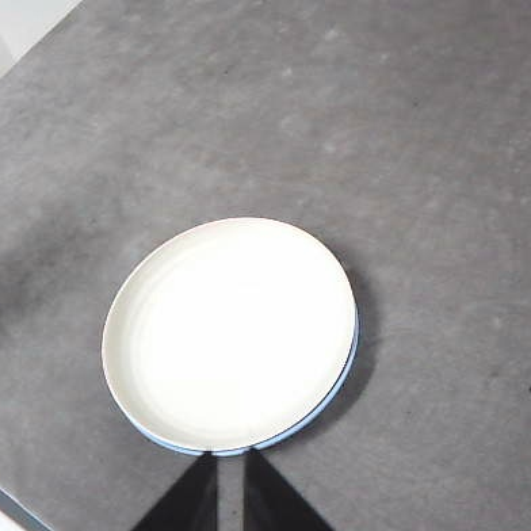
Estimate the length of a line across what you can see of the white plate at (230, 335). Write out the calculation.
Physical size ≈ 20.3 cm
Edge pixels: (103, 367), (354, 304)
Size in pixels = sqrt((354 - 103)^2 + (367 - 304)^2) = 259 px
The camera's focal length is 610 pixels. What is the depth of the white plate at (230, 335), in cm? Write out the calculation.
Distance from the camera = focal length * physical size / size in pixels = 610 * 20.3 / 259 = 47.8 cm
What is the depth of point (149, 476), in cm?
45.6
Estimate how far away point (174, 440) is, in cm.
43.7
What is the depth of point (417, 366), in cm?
43.8
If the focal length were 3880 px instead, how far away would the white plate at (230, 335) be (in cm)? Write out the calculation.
Distance from the camera = focal length * physical size / size in pixels = 3880 * 20.3 / 259 = 304.1 cm
